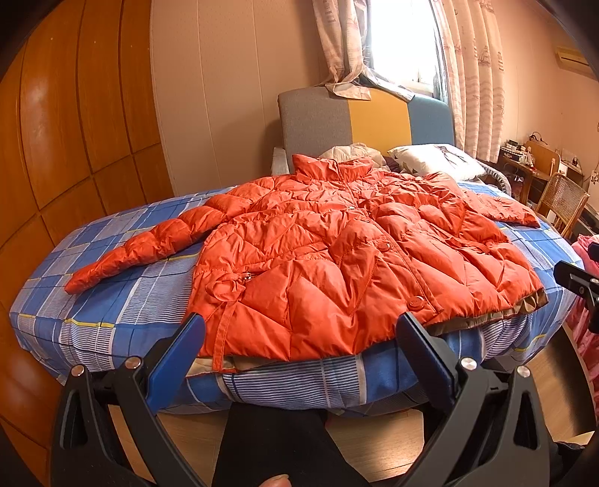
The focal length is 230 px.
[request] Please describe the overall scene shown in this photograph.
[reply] An orange quilted jacket is spread out on a bed covered with blue checked fabric, with black gripper jaws visible in the foreground. The bed has a multicoloured headboard and stands beneath a bright, curtained window. Wooden panelling lines the left side of the room, while a cluttered desk and a chair are visible on the right.
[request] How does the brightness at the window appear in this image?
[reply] Very bright and overexposed.
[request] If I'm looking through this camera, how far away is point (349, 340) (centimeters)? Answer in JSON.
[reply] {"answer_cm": 17.5}
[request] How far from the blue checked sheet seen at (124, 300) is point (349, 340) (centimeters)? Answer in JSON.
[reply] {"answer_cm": 31.5}
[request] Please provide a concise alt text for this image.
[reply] A wide-angle view of an orange puffer jacket laid out on a bed in front of a pair of black gripper jaws.
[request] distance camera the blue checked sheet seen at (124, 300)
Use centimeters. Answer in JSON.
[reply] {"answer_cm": 26.5}
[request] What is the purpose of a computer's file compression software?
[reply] It reduces the size of files so that they occupy less storage space and can be transferred more quickly.
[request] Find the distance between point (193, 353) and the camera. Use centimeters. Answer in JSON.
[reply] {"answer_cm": 9.2}
